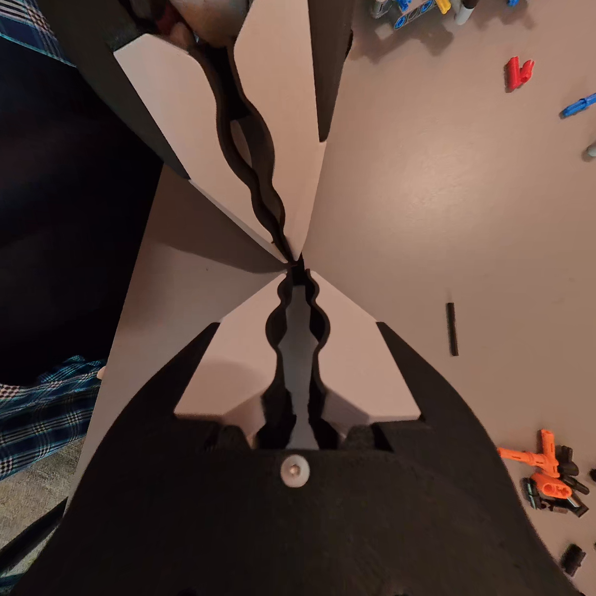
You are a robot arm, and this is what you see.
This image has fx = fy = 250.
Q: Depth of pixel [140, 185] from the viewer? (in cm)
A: I'd estimate 16.3 centimetres.
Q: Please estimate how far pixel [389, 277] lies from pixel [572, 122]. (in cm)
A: About 13.3 centimetres.
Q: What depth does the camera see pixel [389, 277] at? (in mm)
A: It's about 152 millimetres away.
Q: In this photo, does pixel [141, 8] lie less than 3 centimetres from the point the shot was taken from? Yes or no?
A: No
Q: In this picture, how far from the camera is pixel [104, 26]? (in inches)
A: Looks like 2.9 inches.
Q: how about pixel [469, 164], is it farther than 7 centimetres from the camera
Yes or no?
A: Yes
